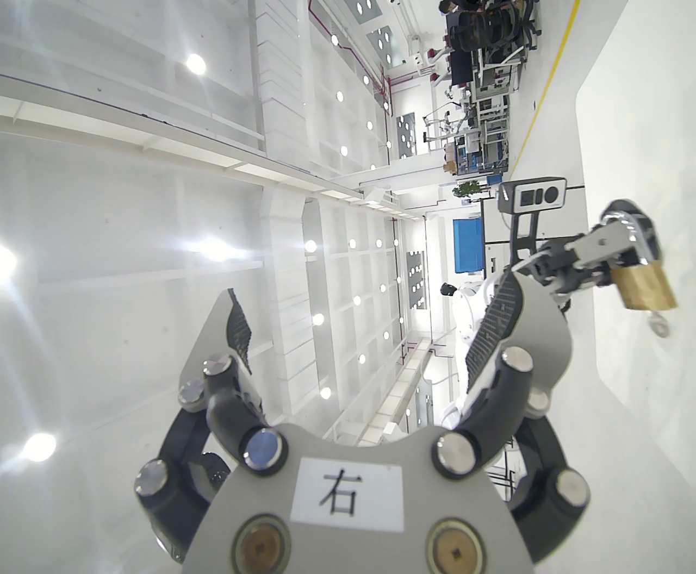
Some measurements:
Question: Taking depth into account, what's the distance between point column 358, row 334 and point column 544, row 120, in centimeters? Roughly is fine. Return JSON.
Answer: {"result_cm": 492}

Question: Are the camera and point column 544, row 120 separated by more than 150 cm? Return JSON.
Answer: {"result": true}

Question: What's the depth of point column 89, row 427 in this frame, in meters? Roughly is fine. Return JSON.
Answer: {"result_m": 3.05}

